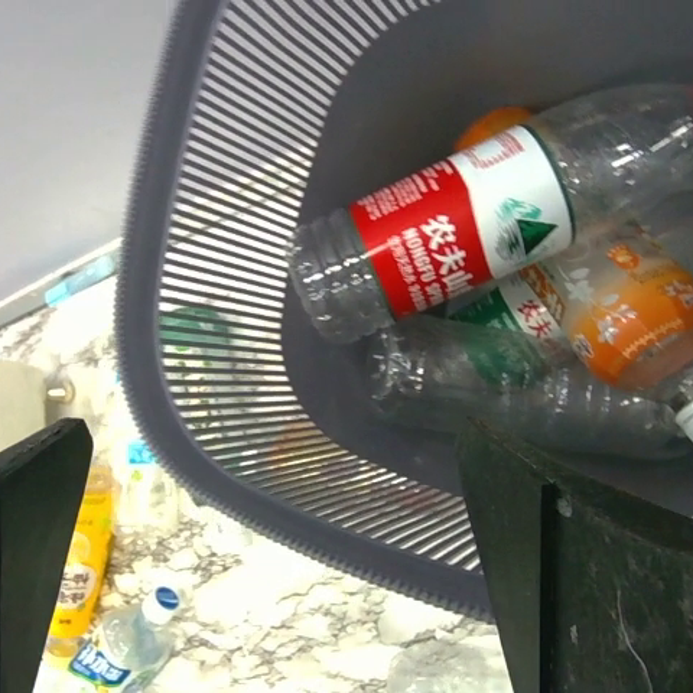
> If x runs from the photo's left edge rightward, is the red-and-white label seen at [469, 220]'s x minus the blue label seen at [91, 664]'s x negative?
No.
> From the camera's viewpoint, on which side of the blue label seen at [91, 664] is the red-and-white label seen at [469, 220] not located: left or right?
Left.
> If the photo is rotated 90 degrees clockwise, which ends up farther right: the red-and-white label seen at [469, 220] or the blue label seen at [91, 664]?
The red-and-white label.
